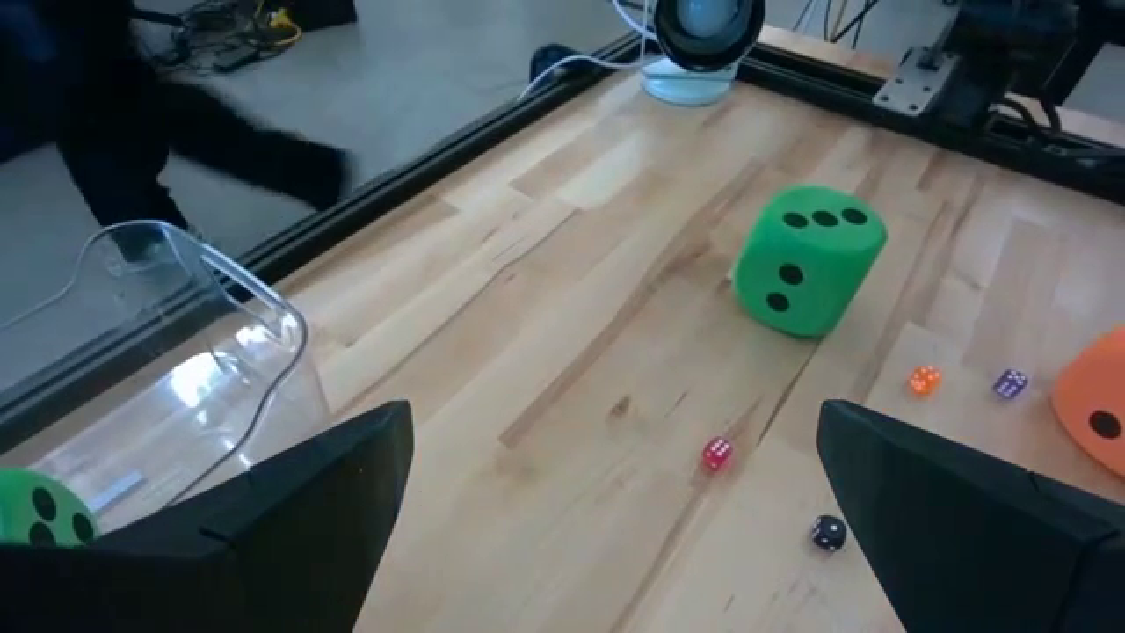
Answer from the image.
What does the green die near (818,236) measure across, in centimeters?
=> Something like 7.6 centimeters.
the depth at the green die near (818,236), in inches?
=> Maybe 14.5 inches.
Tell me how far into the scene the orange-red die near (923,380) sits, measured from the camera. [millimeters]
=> Maybe 382 millimeters.
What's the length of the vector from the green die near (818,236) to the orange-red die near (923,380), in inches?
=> About 4.9 inches, straight-line.
